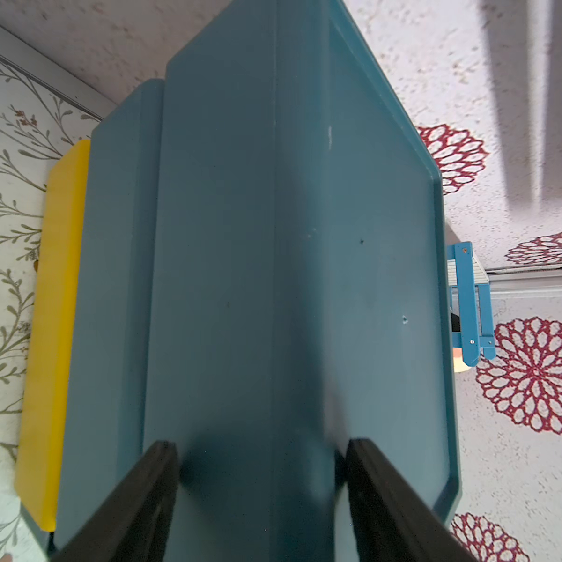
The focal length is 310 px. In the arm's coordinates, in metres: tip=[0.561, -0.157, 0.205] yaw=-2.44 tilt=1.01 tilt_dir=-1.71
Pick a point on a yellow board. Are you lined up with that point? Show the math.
Yellow board: at (40, 457)
Going straight down, the gripper lands at: (269, 455)
Error right in the image: about -0.020 m
Error up in the image: about -0.029 m
Image right, in the arm's axes = (cos(yaw), sin(yaw)) = (cos(-2.44), sin(-2.44)) = (-0.764, -0.645)
Image up, in the arm's axes = (-sin(yaw), cos(yaw)) = (0.645, -0.764)
Move = error right * image right + error up * image up = -0.020 * (-0.764, -0.645) + (-0.029) * (0.645, -0.764) = (-0.003, 0.035) m
Goal = tip + move = (0.561, -0.157) + (-0.003, 0.035) = (0.558, -0.122) m
Distance to move = sqrt((-0.003)^2 + 0.035^2) = 0.035 m
Lined up (within 0.02 m)? 0.035 >= 0.02, so no
